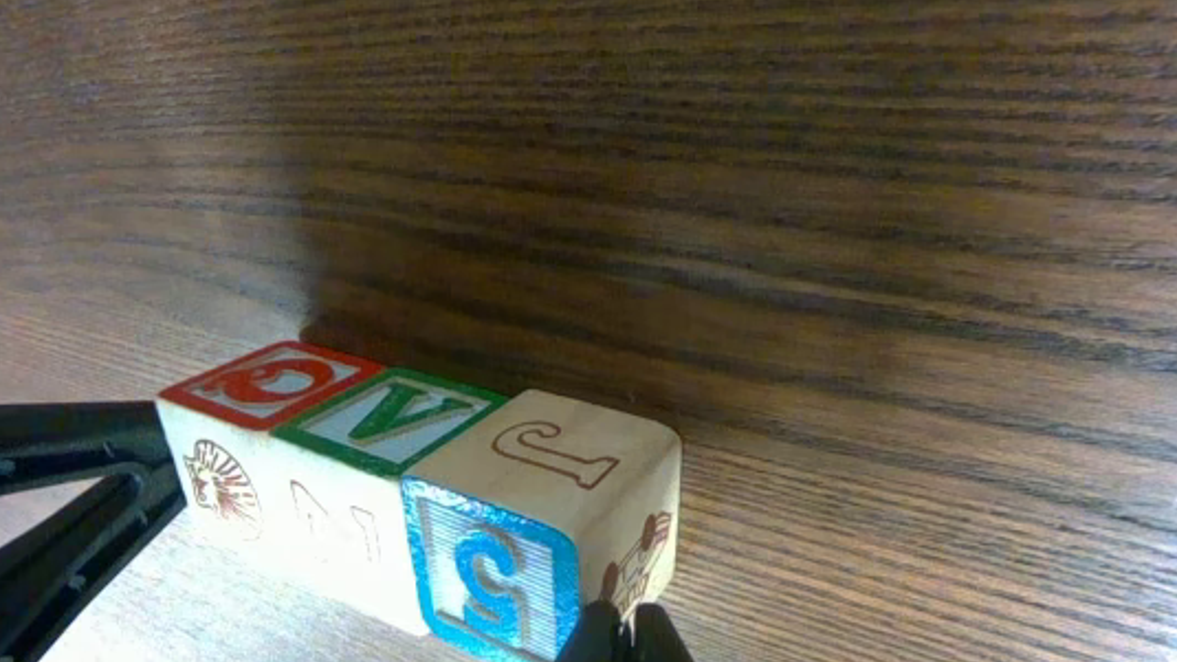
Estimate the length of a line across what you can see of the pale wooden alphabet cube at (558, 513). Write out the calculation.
Actual size ≈ 4.7 cm
Edge pixels: (423, 609), (673, 434)
Size in pixels = √((673 − 423)² + (609 − 434)²) = 305 px
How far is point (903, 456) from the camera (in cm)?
9.5
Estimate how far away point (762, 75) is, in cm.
8.5
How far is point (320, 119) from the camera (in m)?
0.124
